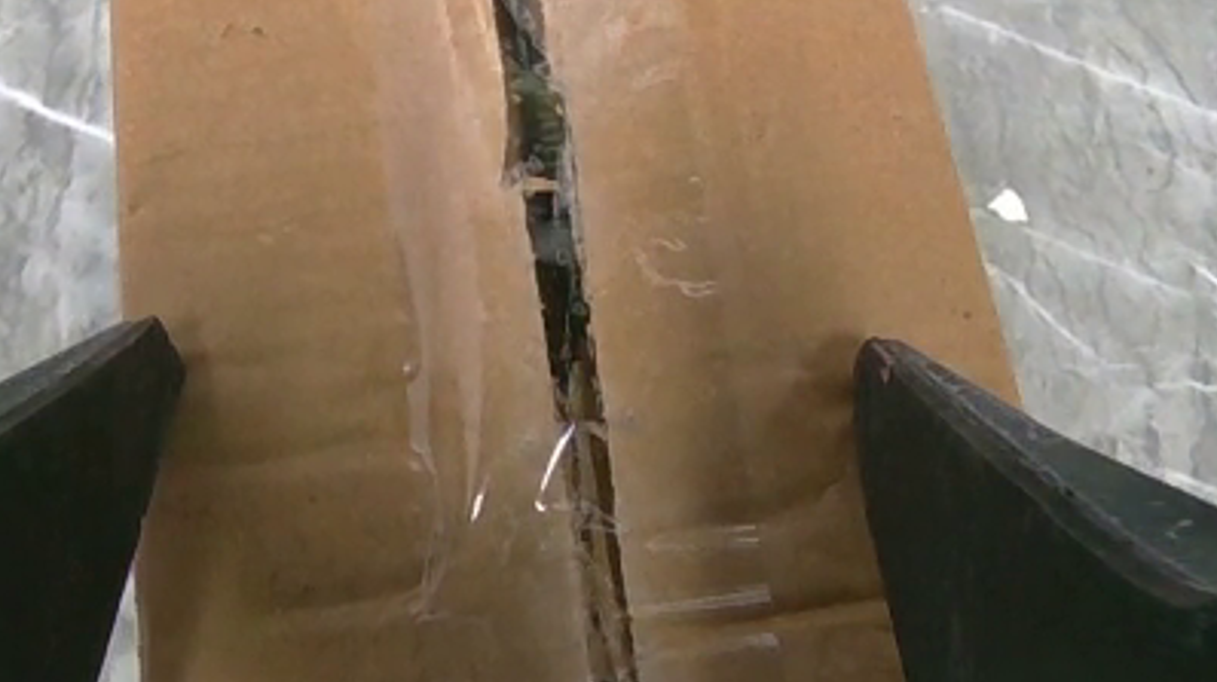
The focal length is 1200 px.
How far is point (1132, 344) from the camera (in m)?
0.294
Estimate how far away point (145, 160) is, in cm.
16.2
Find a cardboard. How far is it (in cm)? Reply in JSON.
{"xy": [447, 616], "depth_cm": 14.2}
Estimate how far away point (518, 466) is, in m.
0.148
